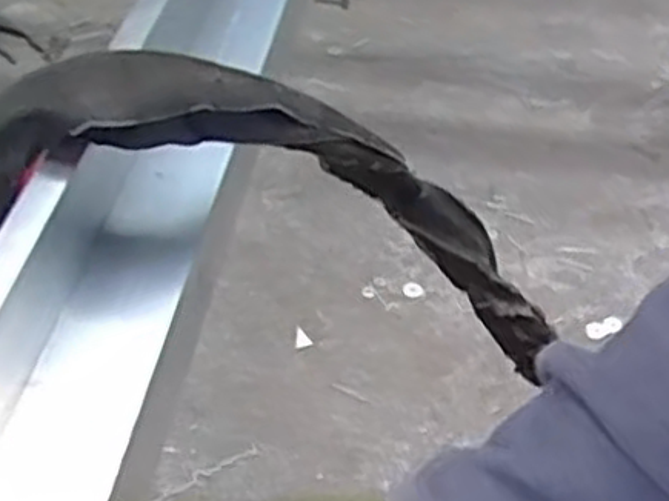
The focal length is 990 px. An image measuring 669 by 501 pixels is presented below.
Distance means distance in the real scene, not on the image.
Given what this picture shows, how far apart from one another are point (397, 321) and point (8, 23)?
0.93 m

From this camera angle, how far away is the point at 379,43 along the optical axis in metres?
1.75

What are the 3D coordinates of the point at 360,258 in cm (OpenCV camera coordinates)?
(3.5, 1.2, 136.5)

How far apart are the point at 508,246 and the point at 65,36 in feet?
2.73

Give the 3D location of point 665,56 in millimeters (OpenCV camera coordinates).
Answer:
(560, -330, 1755)

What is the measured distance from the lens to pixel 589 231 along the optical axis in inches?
55.13

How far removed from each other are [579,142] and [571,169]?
0.09m

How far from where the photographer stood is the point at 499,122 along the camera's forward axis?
5.256ft

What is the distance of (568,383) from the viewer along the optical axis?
31.0 centimetres

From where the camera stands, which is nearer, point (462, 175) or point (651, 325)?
point (651, 325)

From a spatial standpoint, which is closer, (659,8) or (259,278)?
(259,278)

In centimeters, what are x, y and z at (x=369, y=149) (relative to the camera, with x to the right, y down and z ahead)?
(2.0, -5.7, 56.7)

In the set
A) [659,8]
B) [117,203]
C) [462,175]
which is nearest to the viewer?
[117,203]

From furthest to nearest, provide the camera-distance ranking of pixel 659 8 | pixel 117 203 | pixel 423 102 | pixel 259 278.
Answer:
pixel 659 8 → pixel 423 102 → pixel 259 278 → pixel 117 203

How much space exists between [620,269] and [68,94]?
3.358 ft

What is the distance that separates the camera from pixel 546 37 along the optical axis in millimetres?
1784

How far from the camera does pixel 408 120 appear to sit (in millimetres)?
1600

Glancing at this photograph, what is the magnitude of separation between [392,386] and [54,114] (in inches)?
30.54

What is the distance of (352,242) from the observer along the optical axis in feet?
4.53

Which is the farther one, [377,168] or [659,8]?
[659,8]

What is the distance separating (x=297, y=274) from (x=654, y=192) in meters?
0.52

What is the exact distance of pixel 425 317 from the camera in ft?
4.23

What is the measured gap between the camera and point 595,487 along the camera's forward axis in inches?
11.57
